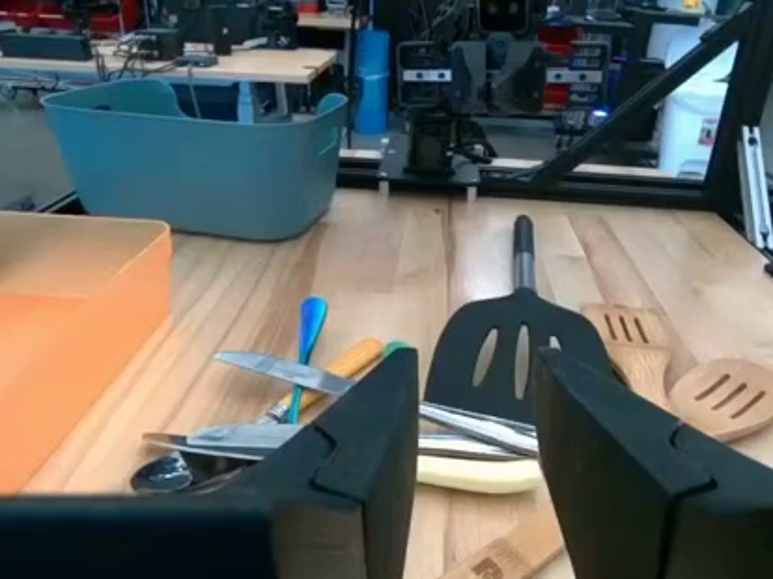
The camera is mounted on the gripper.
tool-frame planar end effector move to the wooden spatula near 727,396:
Right 0.193 m and down 0.159 m
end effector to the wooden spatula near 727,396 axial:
0.255 m
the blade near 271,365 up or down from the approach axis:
Down
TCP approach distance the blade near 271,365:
0.244 m
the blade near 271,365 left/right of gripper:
Left
